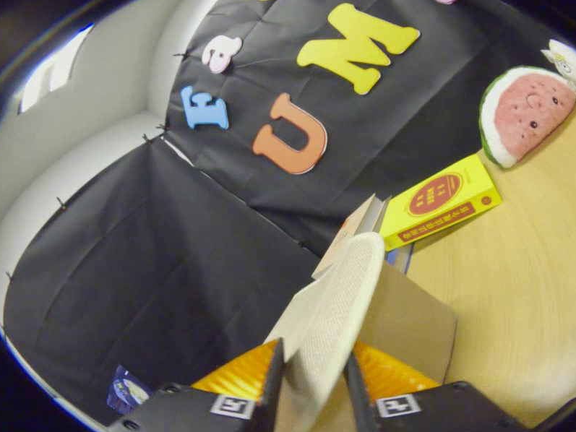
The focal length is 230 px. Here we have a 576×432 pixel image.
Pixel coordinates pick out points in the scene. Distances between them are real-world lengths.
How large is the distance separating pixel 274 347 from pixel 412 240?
1.349ft

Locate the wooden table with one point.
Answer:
[538, 296]

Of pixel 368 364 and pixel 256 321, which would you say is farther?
pixel 256 321

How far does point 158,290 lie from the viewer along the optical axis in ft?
2.743

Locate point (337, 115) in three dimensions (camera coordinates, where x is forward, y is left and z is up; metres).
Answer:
(0.721, -0.155, 0.403)

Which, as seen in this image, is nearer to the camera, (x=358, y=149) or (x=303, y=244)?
(x=358, y=149)

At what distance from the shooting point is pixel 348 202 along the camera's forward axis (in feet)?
2.953

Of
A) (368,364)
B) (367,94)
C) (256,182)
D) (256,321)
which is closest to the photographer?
(368,364)

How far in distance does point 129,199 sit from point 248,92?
79.6 cm

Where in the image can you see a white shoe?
(332, 307)

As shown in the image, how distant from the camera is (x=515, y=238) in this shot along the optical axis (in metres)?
0.207

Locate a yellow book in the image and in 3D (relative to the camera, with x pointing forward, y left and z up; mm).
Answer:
(441, 202), at (380, -293, 36)

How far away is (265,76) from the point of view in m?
0.745

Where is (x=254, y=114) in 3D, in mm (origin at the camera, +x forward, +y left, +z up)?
(875, 151, 483)

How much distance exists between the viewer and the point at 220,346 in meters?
0.813

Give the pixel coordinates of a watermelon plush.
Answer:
(524,112)

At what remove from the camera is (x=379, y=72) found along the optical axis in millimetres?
553

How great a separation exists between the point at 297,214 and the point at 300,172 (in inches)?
9.44

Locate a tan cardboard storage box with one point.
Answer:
(412,321)

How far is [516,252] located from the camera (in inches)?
7.58

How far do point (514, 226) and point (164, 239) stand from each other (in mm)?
1164

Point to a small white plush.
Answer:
[571,61]

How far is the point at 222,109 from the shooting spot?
92.8 centimetres
